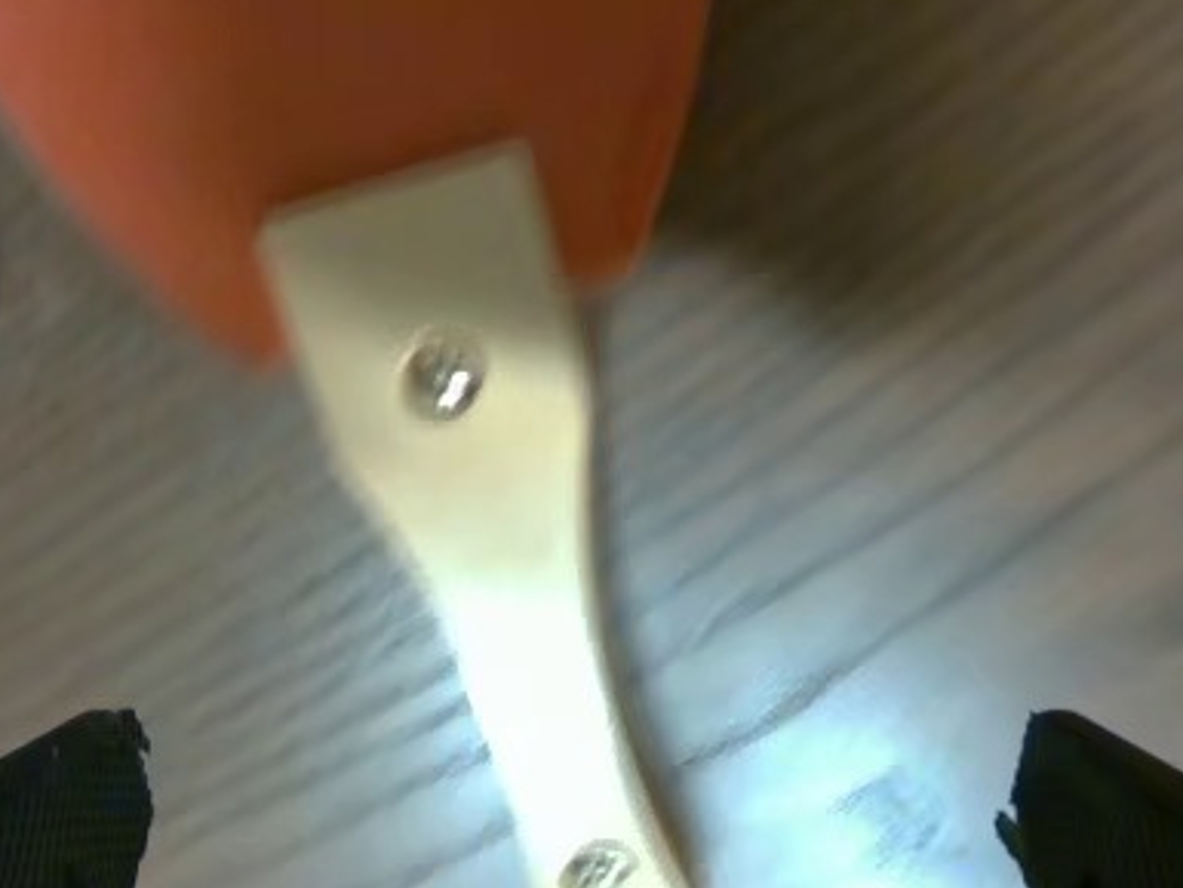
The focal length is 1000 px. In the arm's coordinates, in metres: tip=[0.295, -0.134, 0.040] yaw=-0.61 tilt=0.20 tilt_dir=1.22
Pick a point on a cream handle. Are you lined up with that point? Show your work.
Cream handle: pixel (428, 311)
Where the gripper would land: (589, 606)
Gap right in the picture ≈ -0.021 m
Gap up in the picture ≈ 0.042 m
Picture right, in the arm's axes = (cos(yaw), sin(yaw)) = (cos(-0.61), sin(-0.61)) = (0.820, -0.573)
Picture up, in the arm's axes = (-sin(yaw), cos(yaw)) = (0.573, 0.820)
Move = gap right × picture right + gap up × picture up = -0.021 × (0.820, -0.573) + 0.042 × (0.573, 0.820) = (0.007, 0.046) m
Goal = tip + move = (0.295, -0.134) + (0.007, 0.046) = (0.302, -0.088) m
Distance to move = √(0.007² + 0.046²) = 0.047 m
Lined up (within 0.02 m)? 0.047 ≥ 0.02, so no
